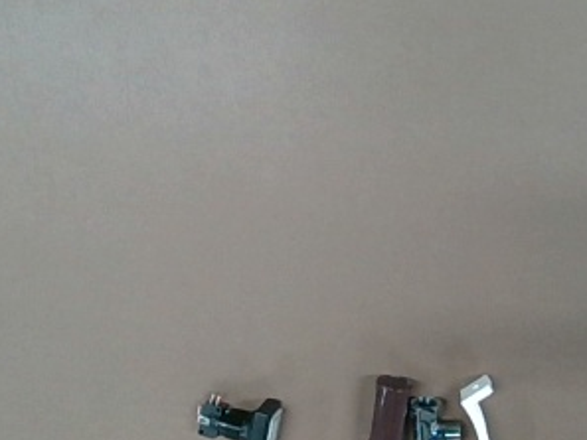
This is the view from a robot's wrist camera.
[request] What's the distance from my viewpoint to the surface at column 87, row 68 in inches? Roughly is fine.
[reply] 23
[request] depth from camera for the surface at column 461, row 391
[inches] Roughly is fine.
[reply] 23
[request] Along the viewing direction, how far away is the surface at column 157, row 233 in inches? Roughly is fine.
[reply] 24
